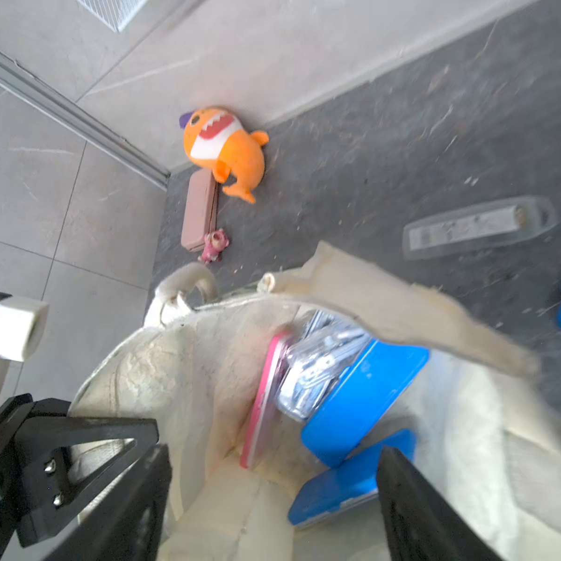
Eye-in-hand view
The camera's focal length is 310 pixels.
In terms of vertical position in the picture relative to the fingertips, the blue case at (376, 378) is further up.
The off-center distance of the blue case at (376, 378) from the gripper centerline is 8.6 cm to the right.
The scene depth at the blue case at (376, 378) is 28.5 cm.
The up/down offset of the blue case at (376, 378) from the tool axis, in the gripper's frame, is 11.3 cm down.
